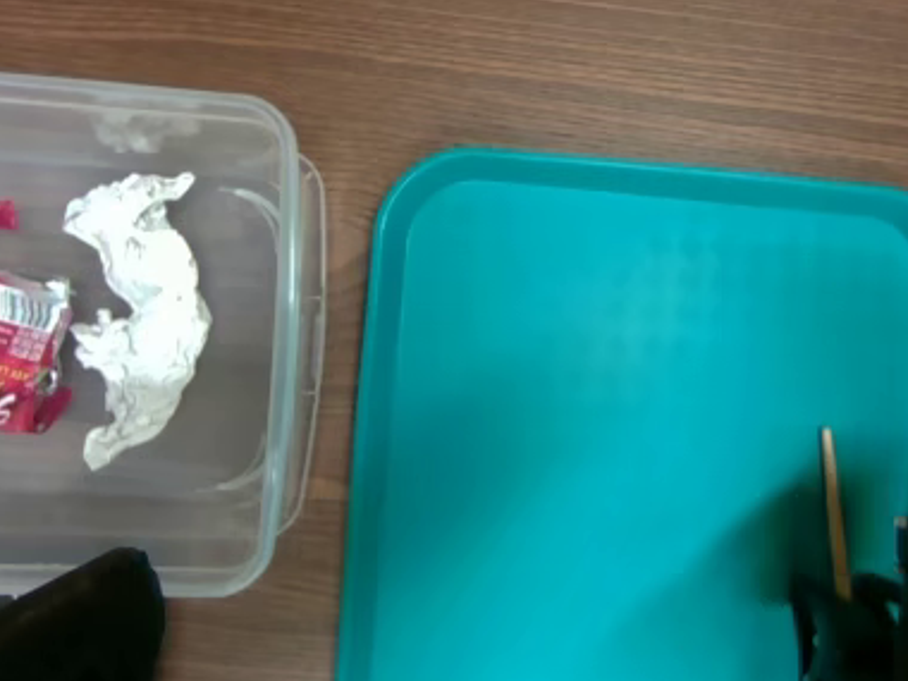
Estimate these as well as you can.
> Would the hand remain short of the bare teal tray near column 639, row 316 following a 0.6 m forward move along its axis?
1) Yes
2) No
2
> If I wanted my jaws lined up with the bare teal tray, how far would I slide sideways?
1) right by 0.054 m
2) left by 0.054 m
1
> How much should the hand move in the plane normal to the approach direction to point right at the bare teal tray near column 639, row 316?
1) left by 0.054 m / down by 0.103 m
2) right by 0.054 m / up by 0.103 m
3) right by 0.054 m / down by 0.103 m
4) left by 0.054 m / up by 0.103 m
3
